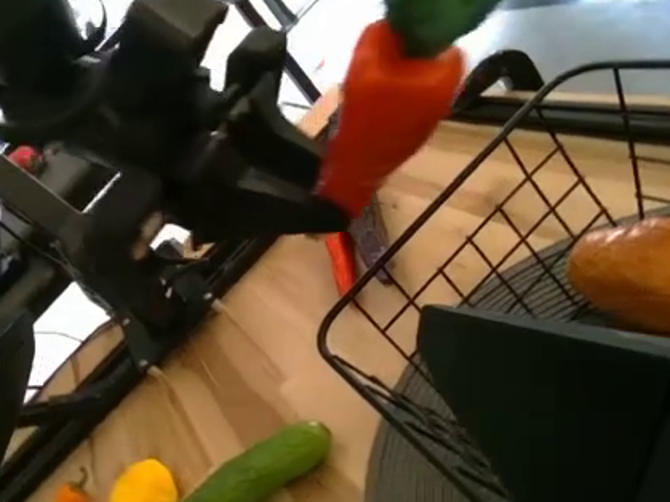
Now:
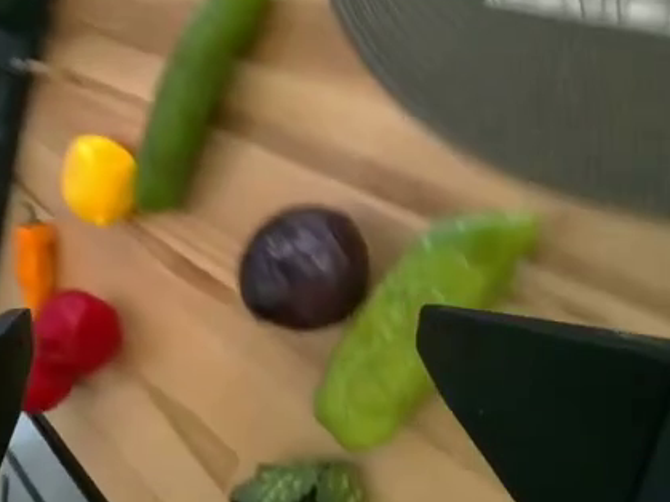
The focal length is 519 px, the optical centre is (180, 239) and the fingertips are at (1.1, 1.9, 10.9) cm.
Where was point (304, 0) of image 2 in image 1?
[347, 479]
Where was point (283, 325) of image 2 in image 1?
out of view
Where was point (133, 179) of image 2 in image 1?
out of view
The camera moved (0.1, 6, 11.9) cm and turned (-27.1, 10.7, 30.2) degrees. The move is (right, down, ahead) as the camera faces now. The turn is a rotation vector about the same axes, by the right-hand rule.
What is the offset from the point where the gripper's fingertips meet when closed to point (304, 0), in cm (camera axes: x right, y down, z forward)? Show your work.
Same point in image 1: (347, 479)
Lens distortion: small
With the camera's turn undone = (347, 479) rotated by (27.1, -10.7, -30.2) degrees = (267, 145)
Disparity in y = 145 − 0 = 145 px
Pixels from centre = 145 − 239 = -94 px
Depth = (focal length × move down − pixels from centre × move ahead) / disparity = (519 × 6 − (-94) × 11.9) / 145 = (3114 − (-1118.6)) / 145 = 4232.6 / 145 = 29.2 cm
Right of the camera ≈ 7.0 cm
Down from the camera ≈ -13.6 cm
From the fingertips = (right, down, depth) − fingertips = (7.0, -13.6, 29.2) − (1.1, 1.9, 10.9) = (5.9, -15.5, 18.3) cm
Between the fingers? no
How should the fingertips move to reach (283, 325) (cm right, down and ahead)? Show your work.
Same point in image 1: out of view, so can't triangulate
Depth by eye ≈ 24.2 cm
Right of the camera = (x − centre x) × depth / focal length = (283 − 180) × 24.2 / 519 = 4.8 cm
Down from the camera = (y − centre y) × depth / focal length = (325 − 239) × 24.2 / 519 = 4.0 cm
From the fingertips = (right, down, depth) − fingertips = (4.8, 4.0, 24.2) − (1.1, 1.9, 10.9) = (3.7, 2.1, 13.3) cm
Between the fingers? no
